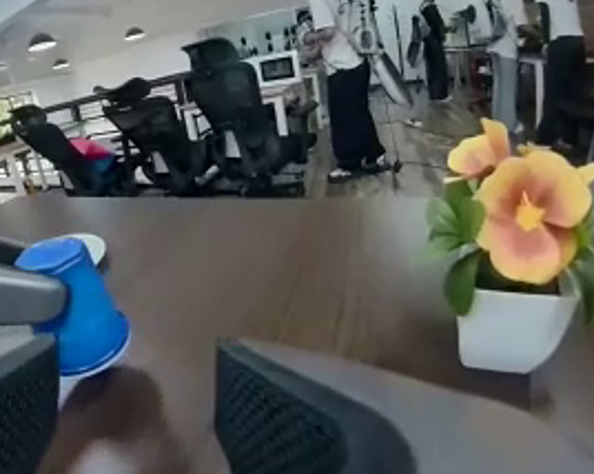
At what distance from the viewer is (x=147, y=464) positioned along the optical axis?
0.560ft

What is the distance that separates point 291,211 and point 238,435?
1.283 feet

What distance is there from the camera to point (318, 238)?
1.341 ft

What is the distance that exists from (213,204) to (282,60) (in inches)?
84.62

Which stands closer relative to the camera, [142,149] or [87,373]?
[87,373]

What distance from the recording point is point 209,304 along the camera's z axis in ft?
1.005

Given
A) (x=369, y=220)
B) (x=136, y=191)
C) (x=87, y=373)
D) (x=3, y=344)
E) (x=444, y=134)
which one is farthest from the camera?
(x=444, y=134)

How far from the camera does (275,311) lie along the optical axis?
0.300 m

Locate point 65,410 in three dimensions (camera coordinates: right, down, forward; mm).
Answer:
(-148, 133, 189)

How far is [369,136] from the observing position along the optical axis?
2.680 metres

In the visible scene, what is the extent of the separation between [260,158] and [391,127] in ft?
8.874

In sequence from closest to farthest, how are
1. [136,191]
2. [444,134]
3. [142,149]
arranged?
[142,149] < [136,191] < [444,134]

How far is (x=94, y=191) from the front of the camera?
1.790 m

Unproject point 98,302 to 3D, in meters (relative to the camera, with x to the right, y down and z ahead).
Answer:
(-0.116, 0.045, 0.180)

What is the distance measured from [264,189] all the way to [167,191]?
2.056 feet

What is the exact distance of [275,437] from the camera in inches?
3.24

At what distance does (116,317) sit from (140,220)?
0.320 meters

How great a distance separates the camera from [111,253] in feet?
1.279

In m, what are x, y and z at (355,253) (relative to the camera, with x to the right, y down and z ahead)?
(0.061, 0.017, 0.375)

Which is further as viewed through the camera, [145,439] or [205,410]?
[205,410]

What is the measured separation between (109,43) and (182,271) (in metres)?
4.775

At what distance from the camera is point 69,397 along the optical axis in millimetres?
200

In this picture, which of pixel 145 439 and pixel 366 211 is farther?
pixel 366 211
